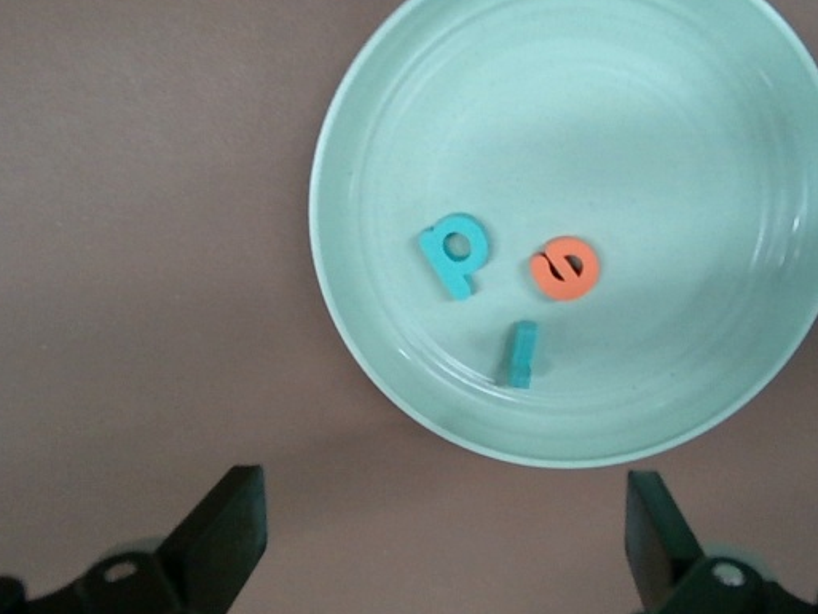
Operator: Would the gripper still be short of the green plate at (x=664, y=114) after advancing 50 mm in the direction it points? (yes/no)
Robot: Yes
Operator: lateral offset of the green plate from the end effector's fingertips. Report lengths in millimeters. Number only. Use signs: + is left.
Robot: -78
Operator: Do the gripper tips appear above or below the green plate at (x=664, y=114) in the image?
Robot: Below
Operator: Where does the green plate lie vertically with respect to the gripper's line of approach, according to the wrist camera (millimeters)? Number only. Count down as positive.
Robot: -107
